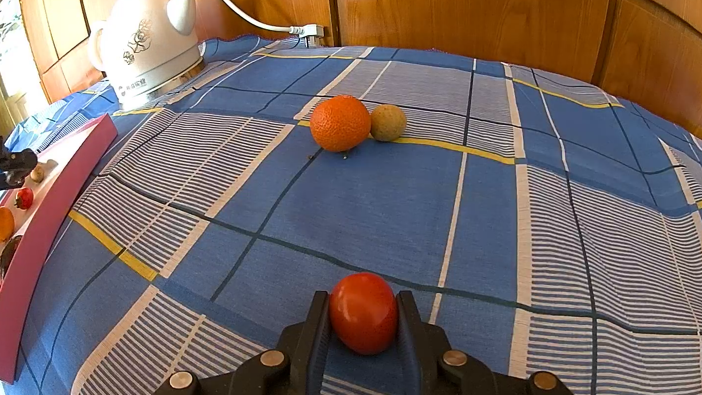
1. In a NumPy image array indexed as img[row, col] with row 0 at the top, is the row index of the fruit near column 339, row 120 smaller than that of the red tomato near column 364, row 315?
yes
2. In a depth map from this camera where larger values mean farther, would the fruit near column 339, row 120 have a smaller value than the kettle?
yes
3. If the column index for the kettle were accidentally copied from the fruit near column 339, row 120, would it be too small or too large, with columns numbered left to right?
too large
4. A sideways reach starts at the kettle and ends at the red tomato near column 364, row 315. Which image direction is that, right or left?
right
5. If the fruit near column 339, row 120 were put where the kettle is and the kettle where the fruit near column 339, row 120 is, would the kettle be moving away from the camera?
no
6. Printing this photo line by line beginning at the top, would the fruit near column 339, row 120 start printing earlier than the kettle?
no
